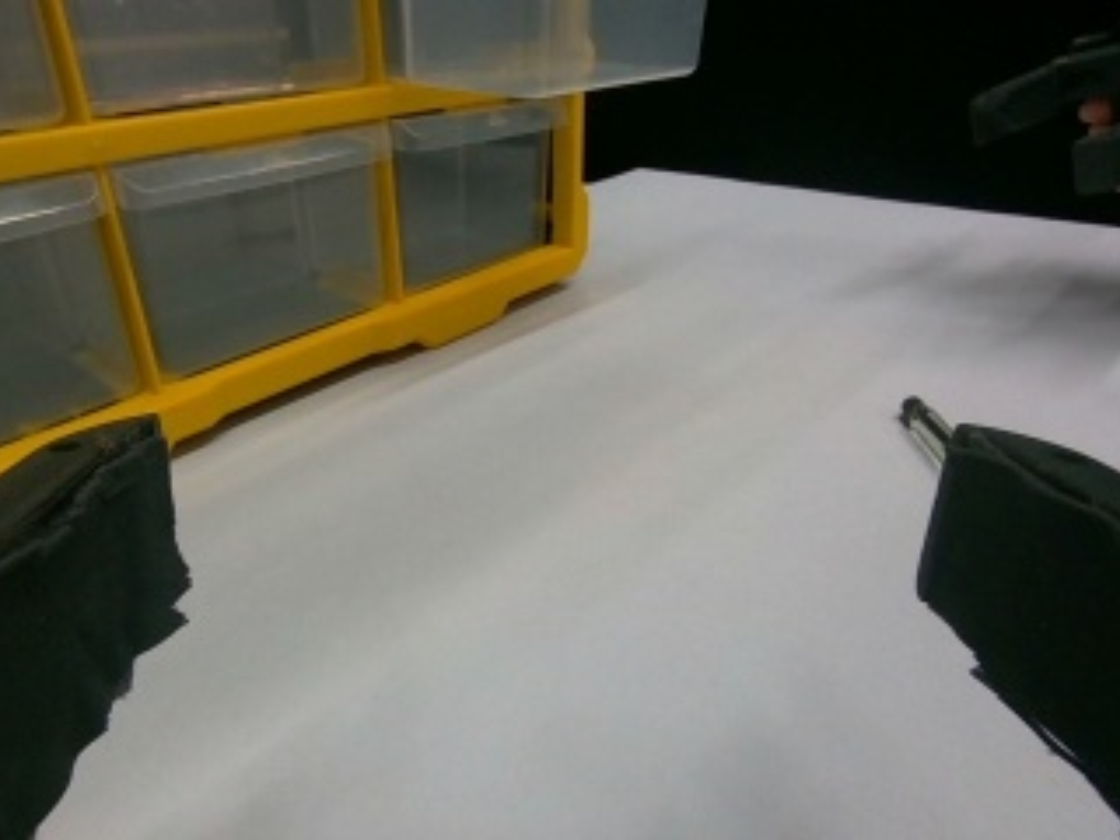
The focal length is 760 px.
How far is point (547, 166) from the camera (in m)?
0.411
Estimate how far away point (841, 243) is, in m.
0.499
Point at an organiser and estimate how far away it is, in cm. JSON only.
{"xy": [250, 218], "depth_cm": 29.4}
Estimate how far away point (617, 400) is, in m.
0.320
